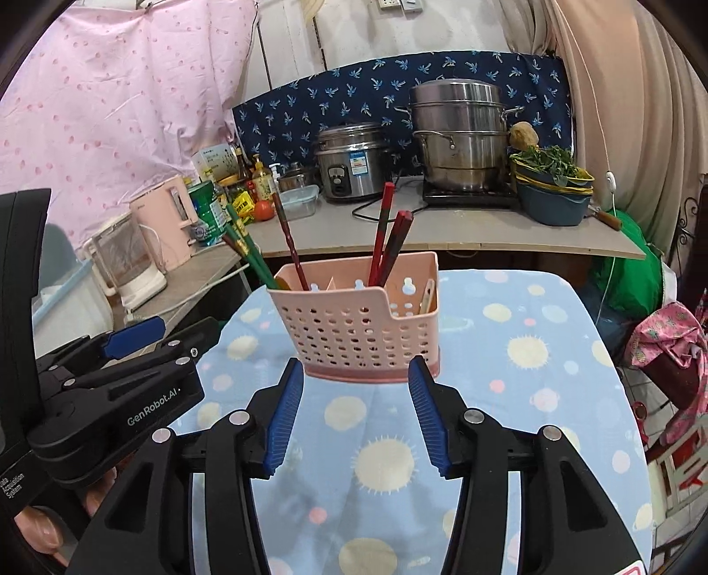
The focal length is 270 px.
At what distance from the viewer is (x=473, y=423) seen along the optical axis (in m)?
0.070

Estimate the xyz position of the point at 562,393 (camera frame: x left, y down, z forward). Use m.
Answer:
(-0.254, 0.119, 0.251)

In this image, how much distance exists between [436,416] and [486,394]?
0.840 feet

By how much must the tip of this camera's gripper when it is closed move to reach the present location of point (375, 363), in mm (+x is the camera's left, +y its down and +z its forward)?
(-22, 43, 195)

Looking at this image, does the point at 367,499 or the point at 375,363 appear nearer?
the point at 367,499

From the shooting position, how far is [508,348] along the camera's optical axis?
334 mm

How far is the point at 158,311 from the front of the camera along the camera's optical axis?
1.564 feet

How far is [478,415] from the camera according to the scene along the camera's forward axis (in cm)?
7.3

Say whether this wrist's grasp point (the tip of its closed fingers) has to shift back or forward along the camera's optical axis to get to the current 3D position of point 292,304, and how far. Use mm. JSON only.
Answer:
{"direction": "forward", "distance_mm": 167}

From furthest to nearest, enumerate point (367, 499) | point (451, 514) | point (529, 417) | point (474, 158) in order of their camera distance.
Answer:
point (474, 158) → point (529, 417) → point (367, 499) → point (451, 514)

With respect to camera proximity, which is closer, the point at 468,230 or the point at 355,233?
the point at 468,230

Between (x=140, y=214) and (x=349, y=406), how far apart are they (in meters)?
0.714

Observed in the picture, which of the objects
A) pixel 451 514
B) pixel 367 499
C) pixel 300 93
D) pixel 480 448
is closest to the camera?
pixel 480 448

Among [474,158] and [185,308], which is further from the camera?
[474,158]

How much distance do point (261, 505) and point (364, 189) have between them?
2.779 feet

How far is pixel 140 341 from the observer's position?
0.498 feet

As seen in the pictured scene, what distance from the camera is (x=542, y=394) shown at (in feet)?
0.854

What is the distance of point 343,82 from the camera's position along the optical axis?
2.737 feet

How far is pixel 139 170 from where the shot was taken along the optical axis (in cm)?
61.7

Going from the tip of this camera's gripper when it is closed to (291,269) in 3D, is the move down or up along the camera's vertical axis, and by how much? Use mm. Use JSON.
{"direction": "up", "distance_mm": 71}

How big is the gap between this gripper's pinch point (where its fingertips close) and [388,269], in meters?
0.132

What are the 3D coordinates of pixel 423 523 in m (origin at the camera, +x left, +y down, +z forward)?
(-0.063, 0.212, 0.185)

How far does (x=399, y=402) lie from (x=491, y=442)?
261 millimetres

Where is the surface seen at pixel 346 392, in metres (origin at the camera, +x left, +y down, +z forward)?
(0.012, 0.122, 0.339)

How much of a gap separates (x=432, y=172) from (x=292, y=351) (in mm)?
618

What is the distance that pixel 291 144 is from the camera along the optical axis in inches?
42.49

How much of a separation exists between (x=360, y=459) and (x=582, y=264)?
75.3 centimetres
